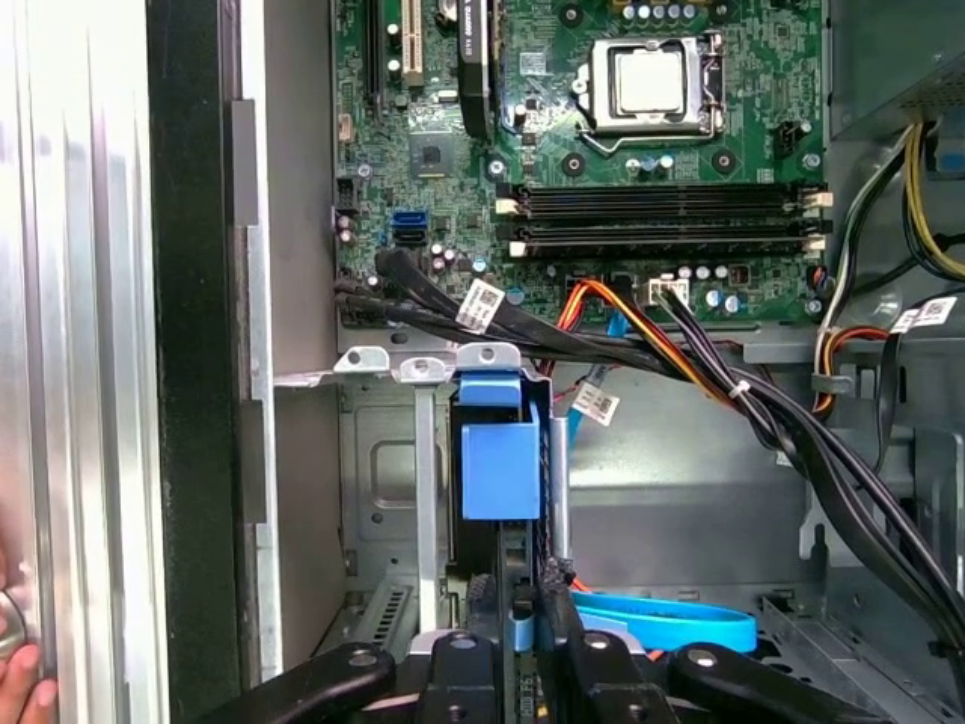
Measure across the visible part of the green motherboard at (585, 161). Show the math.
Physical span ≈ 24.1 cm
Opposite edges: (338, 161), (822, 161)
Span in the image = 822 - 338 = 484 px
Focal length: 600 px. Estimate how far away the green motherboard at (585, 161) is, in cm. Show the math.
Depth = focal length × physical span / span in the image = 600 × 24.1 / 484 = 29.9 cm
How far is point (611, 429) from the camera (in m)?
0.32
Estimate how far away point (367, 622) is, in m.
0.27
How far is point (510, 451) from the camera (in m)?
0.16
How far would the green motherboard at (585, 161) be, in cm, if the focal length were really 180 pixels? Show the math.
Depth = focal length × physical span / span in the image = 180 × 24.1 / 484 = 9.0 cm
